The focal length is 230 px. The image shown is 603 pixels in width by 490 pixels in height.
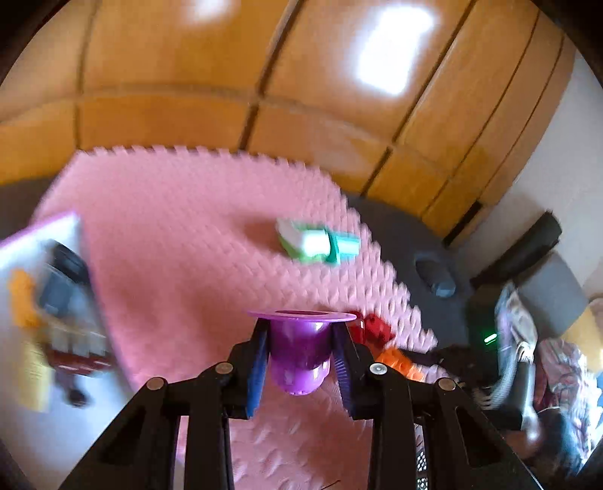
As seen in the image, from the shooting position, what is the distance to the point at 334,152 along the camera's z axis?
20.58 inches

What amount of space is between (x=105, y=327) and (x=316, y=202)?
1.262ft

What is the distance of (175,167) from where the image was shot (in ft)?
1.08

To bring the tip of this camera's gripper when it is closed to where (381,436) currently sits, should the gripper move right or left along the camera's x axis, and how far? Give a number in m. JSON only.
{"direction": "right", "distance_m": 0.021}

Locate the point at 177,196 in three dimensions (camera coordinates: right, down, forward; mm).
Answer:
(-175, -96, 290)

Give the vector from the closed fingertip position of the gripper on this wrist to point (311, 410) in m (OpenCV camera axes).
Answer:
(0.011, 0.100, 0.052)

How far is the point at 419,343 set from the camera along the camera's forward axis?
0.29m

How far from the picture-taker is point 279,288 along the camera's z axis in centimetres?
26.2

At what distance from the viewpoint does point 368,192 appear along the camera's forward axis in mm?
669

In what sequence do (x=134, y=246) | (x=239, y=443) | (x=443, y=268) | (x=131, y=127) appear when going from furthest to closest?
(x=443, y=268) → (x=131, y=127) → (x=134, y=246) → (x=239, y=443)

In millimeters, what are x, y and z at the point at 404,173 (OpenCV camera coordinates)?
(332, -285, 647)

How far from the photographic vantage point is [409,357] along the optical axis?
23.2 cm

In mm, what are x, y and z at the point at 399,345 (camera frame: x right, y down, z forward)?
(132, 108, 273)

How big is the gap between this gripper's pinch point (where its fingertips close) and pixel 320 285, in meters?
0.16

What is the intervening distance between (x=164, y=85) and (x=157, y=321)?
15.68 inches

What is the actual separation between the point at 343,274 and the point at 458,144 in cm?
71.3

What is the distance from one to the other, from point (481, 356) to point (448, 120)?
0.72 meters

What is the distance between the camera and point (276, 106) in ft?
1.27

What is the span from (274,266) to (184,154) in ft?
0.96

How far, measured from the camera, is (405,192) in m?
0.72

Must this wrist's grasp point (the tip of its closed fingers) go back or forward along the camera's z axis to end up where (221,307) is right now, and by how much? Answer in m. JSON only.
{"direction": "forward", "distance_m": 0.088}

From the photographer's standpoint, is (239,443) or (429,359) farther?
(429,359)

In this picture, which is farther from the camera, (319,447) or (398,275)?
(398,275)

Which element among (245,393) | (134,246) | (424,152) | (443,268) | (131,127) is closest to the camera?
(245,393)

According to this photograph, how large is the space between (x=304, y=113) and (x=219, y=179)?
0.24 meters

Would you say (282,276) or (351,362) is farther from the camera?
(282,276)

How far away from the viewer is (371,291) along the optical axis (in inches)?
12.62
